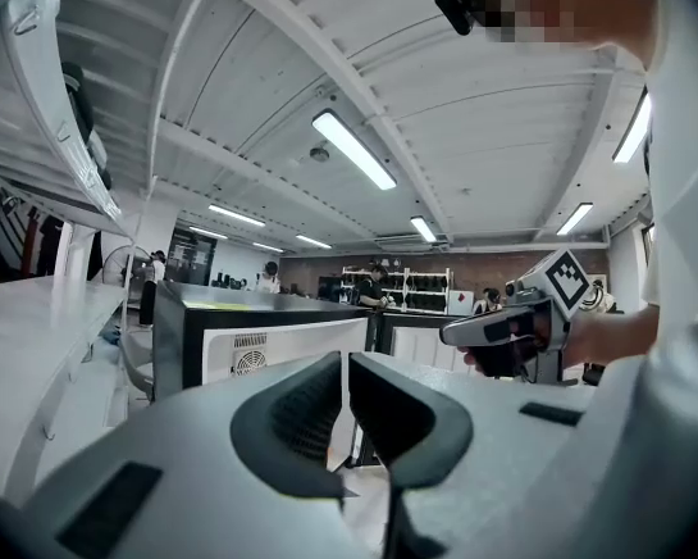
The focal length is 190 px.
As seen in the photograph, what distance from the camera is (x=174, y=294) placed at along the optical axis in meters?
0.210

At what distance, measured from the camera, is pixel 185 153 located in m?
1.958

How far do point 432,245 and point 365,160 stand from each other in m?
3.352

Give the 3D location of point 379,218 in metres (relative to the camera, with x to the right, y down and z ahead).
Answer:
(0.656, -1.280, 3.923)

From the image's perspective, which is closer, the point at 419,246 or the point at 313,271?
the point at 419,246

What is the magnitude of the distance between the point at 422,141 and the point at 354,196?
161.3 cm

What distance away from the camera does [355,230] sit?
14.409 feet

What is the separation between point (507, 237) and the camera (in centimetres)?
366.4

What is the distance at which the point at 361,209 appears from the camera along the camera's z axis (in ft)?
11.799

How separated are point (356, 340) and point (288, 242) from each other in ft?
15.628

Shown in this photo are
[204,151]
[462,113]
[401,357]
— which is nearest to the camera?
[401,357]

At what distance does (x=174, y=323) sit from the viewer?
0.178 m

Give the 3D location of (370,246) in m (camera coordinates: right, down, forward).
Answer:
(0.567, -0.842, 4.922)

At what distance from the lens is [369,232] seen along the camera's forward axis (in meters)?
4.670

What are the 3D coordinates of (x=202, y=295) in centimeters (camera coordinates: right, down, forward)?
(-22.0, 2.8, 25.1)

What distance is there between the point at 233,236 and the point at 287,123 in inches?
146.41

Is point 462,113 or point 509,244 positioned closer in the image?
point 462,113

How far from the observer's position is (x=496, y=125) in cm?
122.3

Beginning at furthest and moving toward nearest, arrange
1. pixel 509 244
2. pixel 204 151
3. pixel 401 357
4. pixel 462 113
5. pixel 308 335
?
pixel 509 244, pixel 204 151, pixel 462 113, pixel 308 335, pixel 401 357

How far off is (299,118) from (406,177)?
1582 mm

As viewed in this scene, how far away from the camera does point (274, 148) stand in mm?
2010

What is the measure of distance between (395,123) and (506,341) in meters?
2.070

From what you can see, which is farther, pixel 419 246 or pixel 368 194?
pixel 419 246
